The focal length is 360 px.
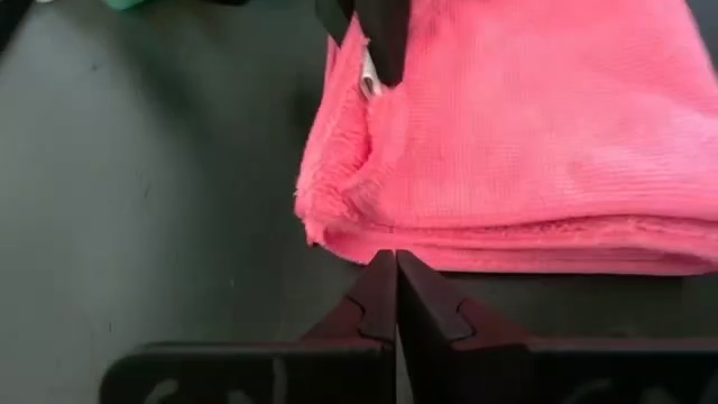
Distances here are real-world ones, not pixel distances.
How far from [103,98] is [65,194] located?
85 mm

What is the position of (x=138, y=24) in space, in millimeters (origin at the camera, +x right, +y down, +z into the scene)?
(-195, -158, 313)

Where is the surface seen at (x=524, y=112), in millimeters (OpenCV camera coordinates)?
(62, -35, 137)

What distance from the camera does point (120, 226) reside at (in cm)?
20.7

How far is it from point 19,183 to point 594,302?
1.182 ft

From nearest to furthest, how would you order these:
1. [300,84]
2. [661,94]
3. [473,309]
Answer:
1. [473,309]
2. [661,94]
3. [300,84]

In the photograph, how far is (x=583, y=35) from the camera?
0.151m

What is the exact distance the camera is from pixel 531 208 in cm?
11.7

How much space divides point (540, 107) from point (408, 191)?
0.061 meters

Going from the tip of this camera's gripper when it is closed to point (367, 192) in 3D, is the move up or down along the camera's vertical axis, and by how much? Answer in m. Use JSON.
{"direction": "up", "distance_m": 0.024}

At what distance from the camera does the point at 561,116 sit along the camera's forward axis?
0.134 m

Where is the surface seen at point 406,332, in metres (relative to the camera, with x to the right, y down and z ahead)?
(0.011, 0.031, 0.087)

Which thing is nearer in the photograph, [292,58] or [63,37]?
[292,58]

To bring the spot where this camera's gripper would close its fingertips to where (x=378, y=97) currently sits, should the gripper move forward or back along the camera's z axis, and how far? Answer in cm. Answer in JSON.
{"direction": "forward", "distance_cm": 3.2}

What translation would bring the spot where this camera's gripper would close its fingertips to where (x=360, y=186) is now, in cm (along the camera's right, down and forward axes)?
(-1.1, -2.6, 1.9)

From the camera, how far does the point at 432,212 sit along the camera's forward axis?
0.412ft

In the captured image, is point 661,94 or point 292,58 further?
point 292,58

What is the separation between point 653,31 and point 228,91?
21.8 cm

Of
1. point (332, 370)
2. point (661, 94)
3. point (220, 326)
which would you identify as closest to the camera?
point (332, 370)

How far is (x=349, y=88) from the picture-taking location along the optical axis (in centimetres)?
13.5

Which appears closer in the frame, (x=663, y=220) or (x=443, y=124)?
(x=663, y=220)

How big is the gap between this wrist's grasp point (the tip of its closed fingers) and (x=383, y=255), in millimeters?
11

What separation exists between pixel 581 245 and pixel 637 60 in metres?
0.083

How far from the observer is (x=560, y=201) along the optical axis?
0.115 m

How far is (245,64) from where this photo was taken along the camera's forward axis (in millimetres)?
236

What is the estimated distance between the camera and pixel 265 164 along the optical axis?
191 mm
